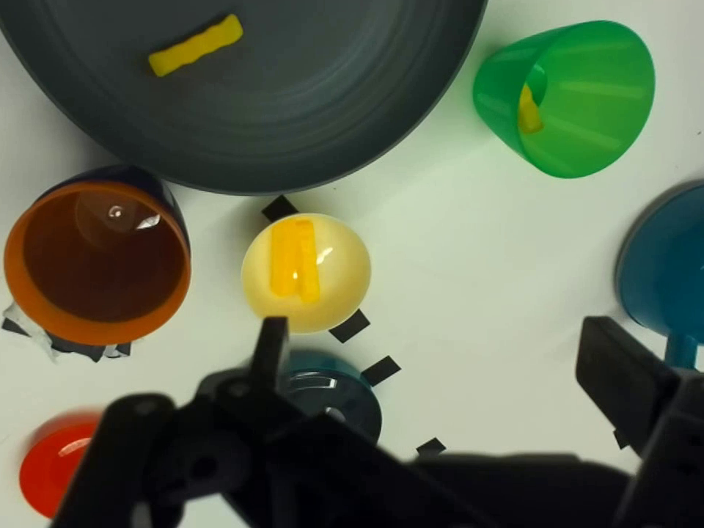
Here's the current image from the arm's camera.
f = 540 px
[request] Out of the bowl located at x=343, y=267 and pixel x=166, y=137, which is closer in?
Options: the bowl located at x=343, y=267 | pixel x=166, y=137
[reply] pixel x=166, y=137
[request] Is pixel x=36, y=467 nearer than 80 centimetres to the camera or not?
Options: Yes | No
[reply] Yes
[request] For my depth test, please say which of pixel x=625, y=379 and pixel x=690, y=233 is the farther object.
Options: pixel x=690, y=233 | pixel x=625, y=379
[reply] pixel x=690, y=233
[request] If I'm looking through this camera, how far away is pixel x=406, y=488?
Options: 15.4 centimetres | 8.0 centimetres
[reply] 8.0 centimetres
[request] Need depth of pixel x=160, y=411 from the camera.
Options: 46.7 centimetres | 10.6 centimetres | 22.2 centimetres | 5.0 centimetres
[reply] 10.6 centimetres
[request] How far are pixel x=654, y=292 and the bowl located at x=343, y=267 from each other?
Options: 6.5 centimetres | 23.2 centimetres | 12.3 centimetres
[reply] 23.2 centimetres
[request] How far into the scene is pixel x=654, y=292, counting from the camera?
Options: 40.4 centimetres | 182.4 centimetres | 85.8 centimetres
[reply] 40.4 centimetres
